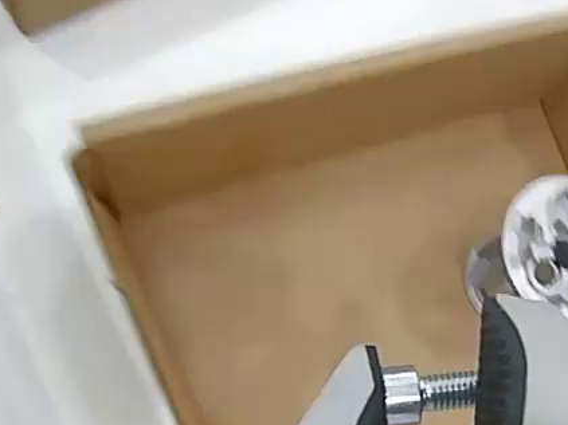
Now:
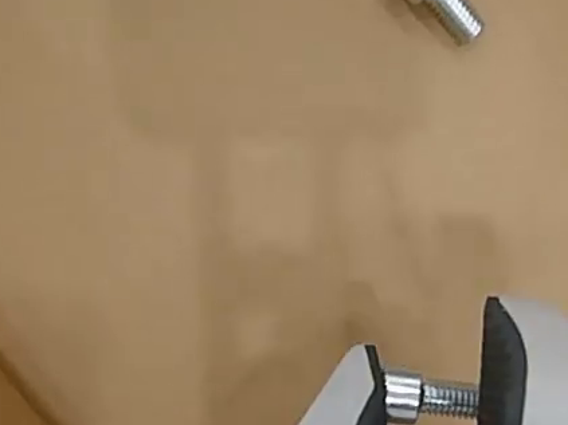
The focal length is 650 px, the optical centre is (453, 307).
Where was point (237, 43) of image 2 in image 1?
out of view
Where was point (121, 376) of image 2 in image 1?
out of view
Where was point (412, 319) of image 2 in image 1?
out of view
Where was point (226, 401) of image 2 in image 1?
out of view
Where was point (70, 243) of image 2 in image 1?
out of view
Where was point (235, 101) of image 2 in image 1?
out of view
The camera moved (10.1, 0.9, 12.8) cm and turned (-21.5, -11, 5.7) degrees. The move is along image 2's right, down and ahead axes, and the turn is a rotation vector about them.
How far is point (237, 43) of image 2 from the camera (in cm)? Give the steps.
Same point in image 1: out of view, so can't triangulate
Estimated depth ≈ 15.1 cm
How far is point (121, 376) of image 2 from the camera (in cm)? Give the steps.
Same point in image 1: out of view, so can't triangulate
Estimated depth ≈ 16.1 cm
